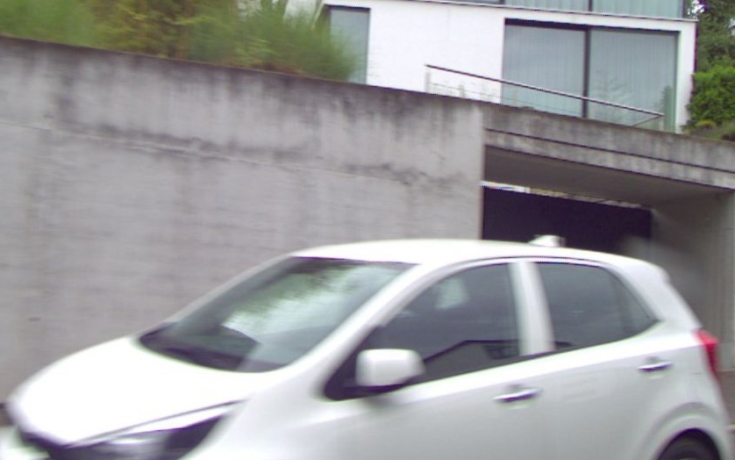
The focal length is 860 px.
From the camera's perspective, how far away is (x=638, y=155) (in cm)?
1128

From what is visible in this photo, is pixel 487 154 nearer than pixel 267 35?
No

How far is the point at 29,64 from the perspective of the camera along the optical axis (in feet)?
21.3

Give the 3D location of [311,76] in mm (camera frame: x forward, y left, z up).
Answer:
(9169, 616, 1563)

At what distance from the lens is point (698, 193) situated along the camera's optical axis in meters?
12.9

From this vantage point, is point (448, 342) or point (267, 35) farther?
point (267, 35)

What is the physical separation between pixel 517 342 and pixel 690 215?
10088 millimetres

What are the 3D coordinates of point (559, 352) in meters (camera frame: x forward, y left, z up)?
(4.80, -1.00, -0.63)

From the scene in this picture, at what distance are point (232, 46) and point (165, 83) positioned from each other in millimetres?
1513

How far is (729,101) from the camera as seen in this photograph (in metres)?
23.8

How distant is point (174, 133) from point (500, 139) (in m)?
4.06

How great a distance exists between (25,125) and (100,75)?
2.42ft

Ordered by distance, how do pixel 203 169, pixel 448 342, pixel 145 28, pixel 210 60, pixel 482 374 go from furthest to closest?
1. pixel 145 28
2. pixel 210 60
3. pixel 203 169
4. pixel 448 342
5. pixel 482 374

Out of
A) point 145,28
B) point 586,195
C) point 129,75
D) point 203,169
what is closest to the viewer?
point 129,75

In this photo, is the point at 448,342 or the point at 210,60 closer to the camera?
the point at 448,342

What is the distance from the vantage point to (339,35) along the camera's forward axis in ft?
31.2

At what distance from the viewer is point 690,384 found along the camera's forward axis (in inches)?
178

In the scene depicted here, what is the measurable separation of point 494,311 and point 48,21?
560 cm

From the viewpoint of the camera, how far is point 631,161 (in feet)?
36.7

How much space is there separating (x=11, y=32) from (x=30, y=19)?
10.6 inches

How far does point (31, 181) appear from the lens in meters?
6.48

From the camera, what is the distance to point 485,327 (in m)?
3.89

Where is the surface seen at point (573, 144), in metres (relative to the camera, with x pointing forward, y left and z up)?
(10.54, -2.35, 0.96)
